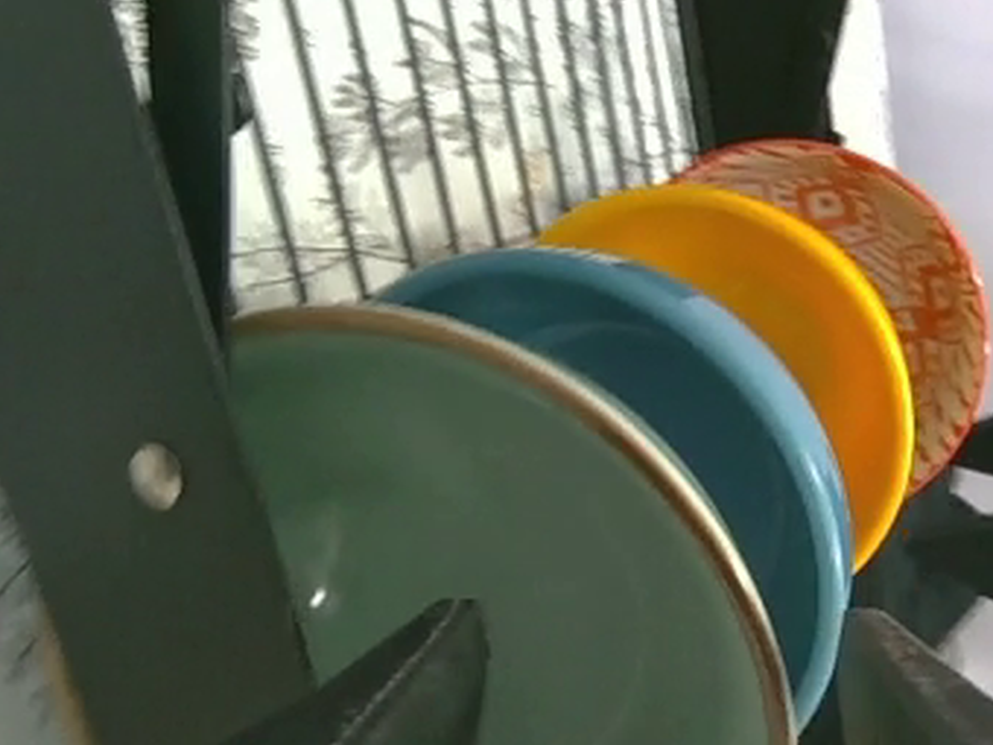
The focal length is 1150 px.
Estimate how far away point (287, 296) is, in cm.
24.7
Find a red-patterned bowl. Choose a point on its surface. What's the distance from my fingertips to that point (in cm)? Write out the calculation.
Where the fingertips would meet: pixel (658, 631), depth ≈ 14.9 cm
Red-patterned bowl: pixel (898, 235), depth ≈ 31.9 cm
Ahead = object depth - fingertip depth = 31.9 - 14.9 = 17.0 cm
Right of the fingertips ≈ 6.5 cm
Down from the fingertips ≈ -9.0 cm
Distance = sqrt(ahead^2 + right^2 + down^2) = sqrt(17.0^2 + 6.5^2 + (-9.0)^2) = 20.3 cm
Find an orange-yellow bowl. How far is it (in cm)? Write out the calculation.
Position in the image: (728, 246)
Edge pixels: (638, 190), (909, 472)
Apparent span = sqrt((909 - 638)^2 + (472 - 190)^2) = 391 px
True span ≈ 9.0 cm
Distance from the camera = focal length * true span / apparent span = 1150 * 9.0 / 391 = 26.5 cm
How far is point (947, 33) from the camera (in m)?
0.72
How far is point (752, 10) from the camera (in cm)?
36.5
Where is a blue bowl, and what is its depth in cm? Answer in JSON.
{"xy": [617, 322], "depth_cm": 20.1}
